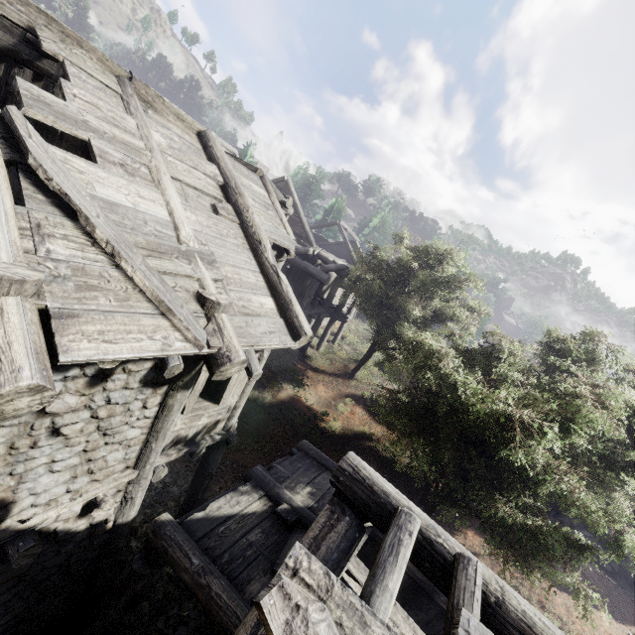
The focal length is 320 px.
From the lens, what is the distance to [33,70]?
860 cm

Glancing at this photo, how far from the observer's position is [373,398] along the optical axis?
17.9 metres

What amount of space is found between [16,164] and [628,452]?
578 inches

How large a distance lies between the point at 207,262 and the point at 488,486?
913cm

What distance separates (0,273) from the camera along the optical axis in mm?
2668

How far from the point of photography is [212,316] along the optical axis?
4.85 meters

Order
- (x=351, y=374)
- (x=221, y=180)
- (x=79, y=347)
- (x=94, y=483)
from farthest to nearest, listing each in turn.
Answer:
(x=351, y=374), (x=221, y=180), (x=94, y=483), (x=79, y=347)

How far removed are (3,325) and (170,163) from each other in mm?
4808

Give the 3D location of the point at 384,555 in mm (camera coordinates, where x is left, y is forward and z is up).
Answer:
(-546, 2590, -1938)

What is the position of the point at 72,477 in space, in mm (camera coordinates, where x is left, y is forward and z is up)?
(3394, 4406, -2224)

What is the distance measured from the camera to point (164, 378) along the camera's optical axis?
490 centimetres

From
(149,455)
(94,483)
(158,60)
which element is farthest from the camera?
(158,60)

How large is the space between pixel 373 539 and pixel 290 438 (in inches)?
243

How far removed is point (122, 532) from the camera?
575 cm

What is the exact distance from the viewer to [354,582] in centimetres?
550

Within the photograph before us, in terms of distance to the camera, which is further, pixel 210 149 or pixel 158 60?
pixel 158 60

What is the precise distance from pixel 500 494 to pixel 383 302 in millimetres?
8973

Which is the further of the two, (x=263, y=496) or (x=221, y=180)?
(x=221, y=180)

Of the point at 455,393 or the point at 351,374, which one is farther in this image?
the point at 351,374

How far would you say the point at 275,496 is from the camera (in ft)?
22.0

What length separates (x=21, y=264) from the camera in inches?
117

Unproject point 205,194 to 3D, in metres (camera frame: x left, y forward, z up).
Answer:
(2.42, 6.89, 2.66)

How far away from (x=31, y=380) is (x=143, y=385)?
7.20ft
